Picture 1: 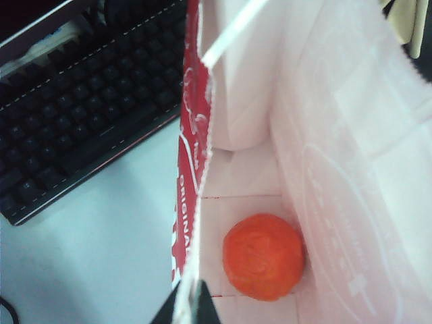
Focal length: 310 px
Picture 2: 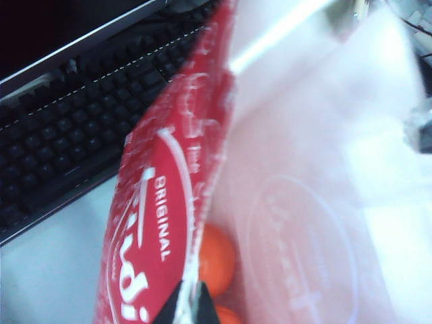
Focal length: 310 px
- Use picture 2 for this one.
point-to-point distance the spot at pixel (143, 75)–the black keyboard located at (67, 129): 119 mm
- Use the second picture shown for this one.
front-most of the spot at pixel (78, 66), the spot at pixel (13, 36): The spot at pixel (13, 36)
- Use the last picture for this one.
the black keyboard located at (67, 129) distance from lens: 369 mm
